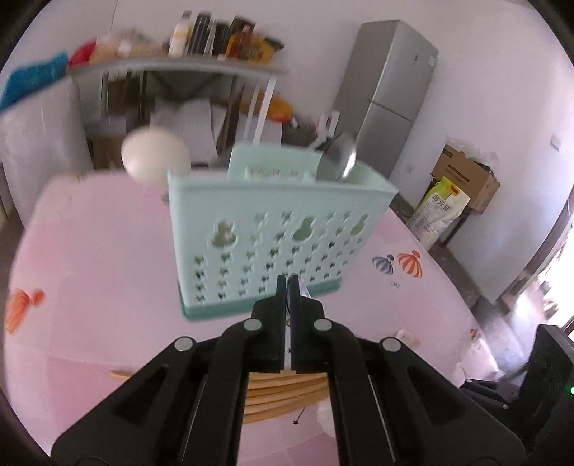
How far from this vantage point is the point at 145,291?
0.590 feet

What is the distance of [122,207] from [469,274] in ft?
6.72

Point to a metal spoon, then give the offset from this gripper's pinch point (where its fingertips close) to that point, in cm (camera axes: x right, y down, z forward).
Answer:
(339,158), offset (4.3, -9.4, 4.5)

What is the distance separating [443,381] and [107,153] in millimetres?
1396

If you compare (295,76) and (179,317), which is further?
(295,76)

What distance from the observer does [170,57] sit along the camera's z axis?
571 millimetres

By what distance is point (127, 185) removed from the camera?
29.2cm

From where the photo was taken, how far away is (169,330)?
16.1 centimetres

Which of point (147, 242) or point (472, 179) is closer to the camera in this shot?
point (147, 242)

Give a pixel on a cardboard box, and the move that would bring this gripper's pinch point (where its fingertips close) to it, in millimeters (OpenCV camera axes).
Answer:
(466, 176), offset (1230, -394, 985)

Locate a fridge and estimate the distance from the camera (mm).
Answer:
(387, 97), 1524 mm

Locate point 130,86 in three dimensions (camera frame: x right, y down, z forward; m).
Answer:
(-1.213, -1.087, 1.096)

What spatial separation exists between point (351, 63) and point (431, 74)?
2.677ft

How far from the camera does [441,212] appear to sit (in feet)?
3.88

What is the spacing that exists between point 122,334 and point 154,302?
0.159 feet

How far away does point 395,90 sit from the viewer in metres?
1.49

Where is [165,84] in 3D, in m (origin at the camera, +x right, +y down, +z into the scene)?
(-0.994, -1.167, 1.297)

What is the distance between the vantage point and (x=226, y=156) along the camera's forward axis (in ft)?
4.61

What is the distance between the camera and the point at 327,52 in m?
1.65

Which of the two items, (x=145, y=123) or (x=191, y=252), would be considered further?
(x=145, y=123)

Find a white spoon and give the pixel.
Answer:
(154,158)

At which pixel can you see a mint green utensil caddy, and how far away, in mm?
(273, 229), 149 mm
